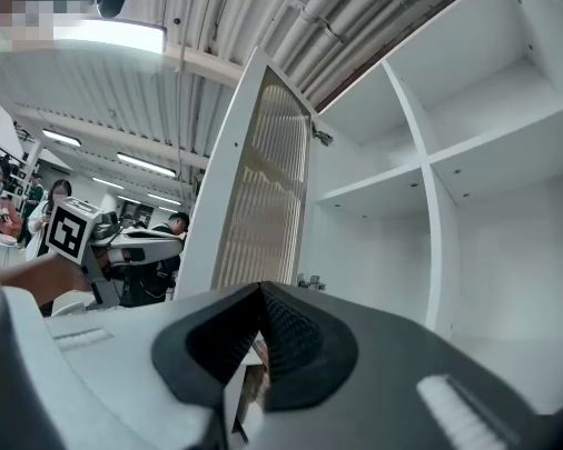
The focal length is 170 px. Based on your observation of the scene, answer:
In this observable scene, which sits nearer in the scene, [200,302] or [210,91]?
[200,302]

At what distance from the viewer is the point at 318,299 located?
3.56 inches

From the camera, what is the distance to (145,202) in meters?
3.91

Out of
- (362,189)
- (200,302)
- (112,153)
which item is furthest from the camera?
(112,153)

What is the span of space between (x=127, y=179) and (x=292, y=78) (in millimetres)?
4841

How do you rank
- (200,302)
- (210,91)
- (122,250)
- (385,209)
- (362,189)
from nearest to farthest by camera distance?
(200,302) < (122,250) < (362,189) < (385,209) < (210,91)

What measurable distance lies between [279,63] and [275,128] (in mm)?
883

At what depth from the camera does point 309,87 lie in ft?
3.08

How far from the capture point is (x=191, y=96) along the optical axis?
1.40 metres

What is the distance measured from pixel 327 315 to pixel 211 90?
207.6 cm

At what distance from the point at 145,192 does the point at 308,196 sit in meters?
4.94

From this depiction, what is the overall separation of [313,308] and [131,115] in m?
3.15

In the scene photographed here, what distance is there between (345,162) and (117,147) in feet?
13.12

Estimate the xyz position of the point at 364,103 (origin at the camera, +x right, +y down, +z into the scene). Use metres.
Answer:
(0.269, -0.366, 0.421)

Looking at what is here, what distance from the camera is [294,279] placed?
0.36 metres

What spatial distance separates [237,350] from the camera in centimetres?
8.8

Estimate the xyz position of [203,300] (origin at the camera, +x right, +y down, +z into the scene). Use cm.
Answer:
(-4.0, 4.1, 8.1)

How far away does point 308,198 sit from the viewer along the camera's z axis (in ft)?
1.36

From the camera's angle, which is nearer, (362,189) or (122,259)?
(122,259)

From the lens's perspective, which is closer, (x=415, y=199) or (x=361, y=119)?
(x=415, y=199)

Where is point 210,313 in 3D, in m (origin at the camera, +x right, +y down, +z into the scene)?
(-0.032, 0.042, 0.071)

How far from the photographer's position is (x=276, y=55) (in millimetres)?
717

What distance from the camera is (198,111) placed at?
65.38 inches
